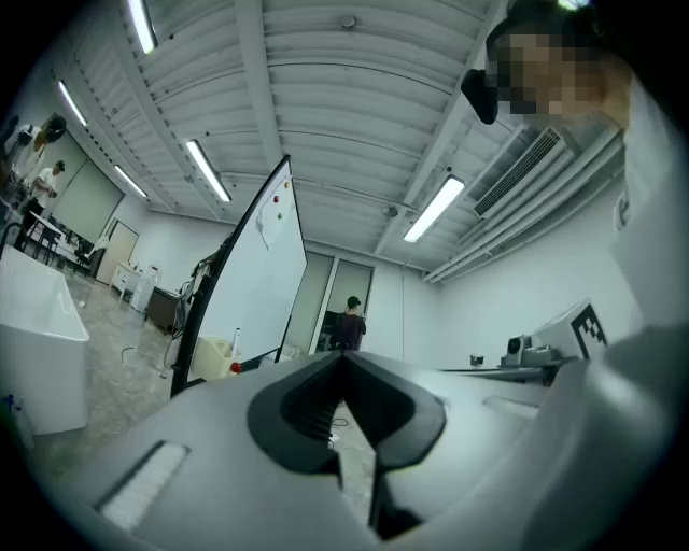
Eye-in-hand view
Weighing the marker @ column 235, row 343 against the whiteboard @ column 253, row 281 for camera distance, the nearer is the marker.
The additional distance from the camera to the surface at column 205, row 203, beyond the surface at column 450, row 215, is 0.6 meters.
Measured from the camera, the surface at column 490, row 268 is 2.1 meters away.
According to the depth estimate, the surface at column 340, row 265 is 3.3 meters from the camera.
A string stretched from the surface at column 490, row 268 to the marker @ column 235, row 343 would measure 3.1 meters.
